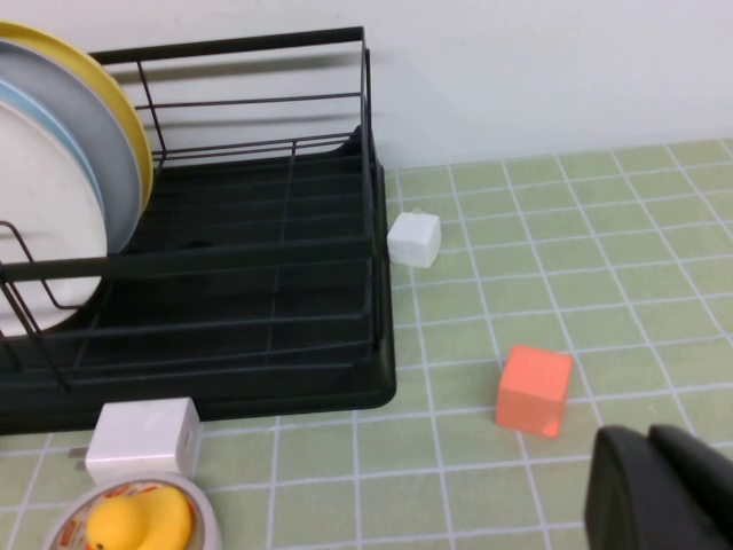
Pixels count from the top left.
From the camera's viewpoint, the closer of the orange cube near (x=535, y=391) and the small white cube near (x=412, y=240) is the orange cube.
Width-wise, the orange cube near (x=535, y=391) comes in at 40 mm.
Measured in 3D, the distance from the small white cube near (x=412, y=240) to the orange cube near (x=535, y=391) is 191 mm.
